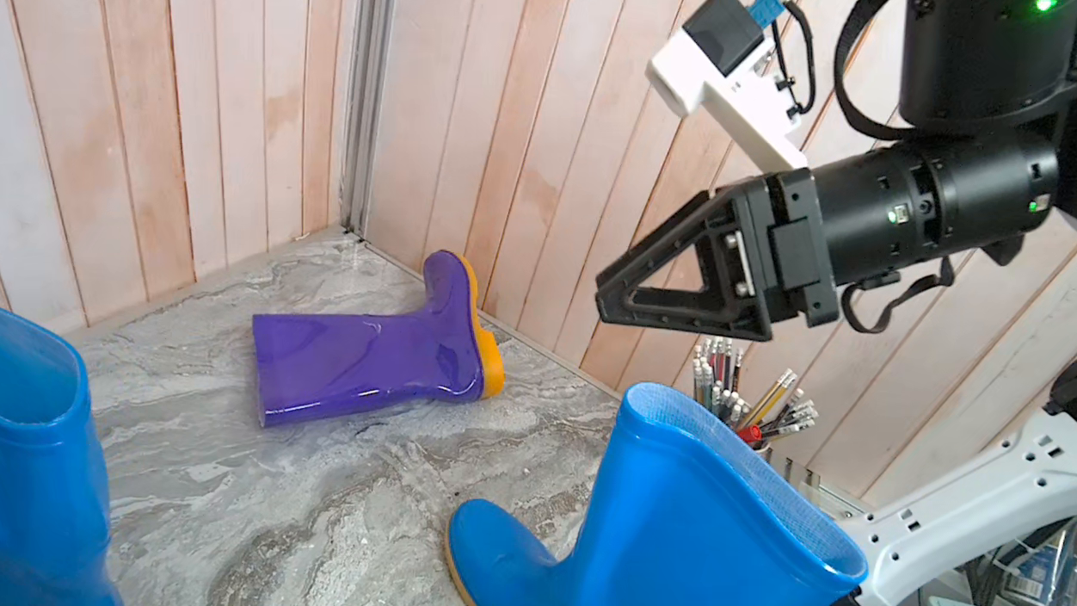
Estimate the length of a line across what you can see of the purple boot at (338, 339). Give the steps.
Real size ≈ 24.9 cm
Edge pixels: (256, 350), (478, 323)
Size in the image = sqrt((478 - 256)^2 + (350 - 323)^2) = 224 px
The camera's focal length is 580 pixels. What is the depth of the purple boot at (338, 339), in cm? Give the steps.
Depth = focal length * real size / size in the image = 580 * 24.9 / 224 = 64.5 cm
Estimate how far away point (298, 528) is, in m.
0.526
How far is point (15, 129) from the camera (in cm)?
50.7
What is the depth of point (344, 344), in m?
0.660
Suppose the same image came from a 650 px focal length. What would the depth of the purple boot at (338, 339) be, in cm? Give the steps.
Depth = focal length * real size / size in the image = 650 * 24.9 / 224 = 72.3 cm
